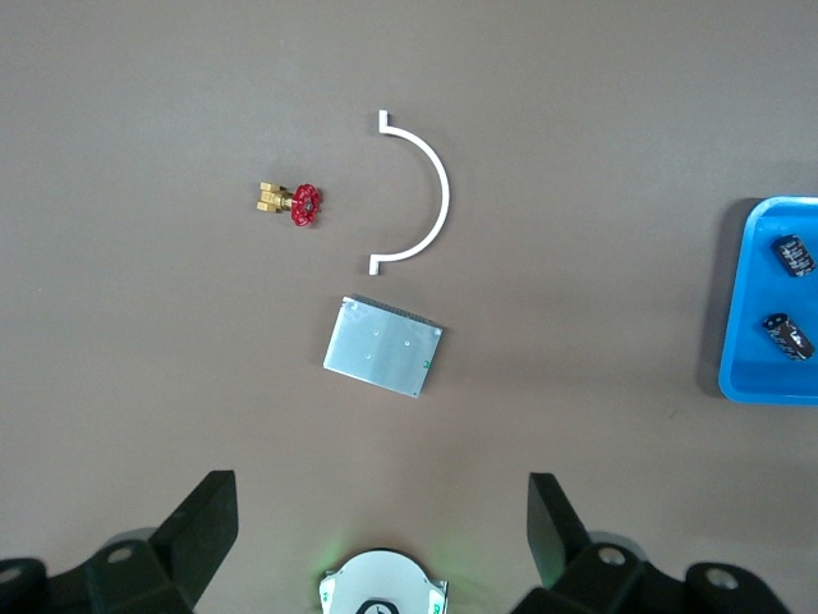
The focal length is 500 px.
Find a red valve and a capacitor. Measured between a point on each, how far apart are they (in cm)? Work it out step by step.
Red valve: pixel (308, 197), depth ~ 59.9 cm
Capacitor: pixel (790, 339), depth ~ 62.1 cm
Gap in the image plane ~ 62.8 cm
Depth gap = 62.1 - 59.9 = 2.2 cm
Total distance = sqrt(gap in the image plane**2 + depth gap**2) = sqrt(62.8**2 + 2.2**2) = 62.8 cm
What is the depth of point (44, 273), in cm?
65.9
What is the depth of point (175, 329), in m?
0.672
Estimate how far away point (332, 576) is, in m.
0.731
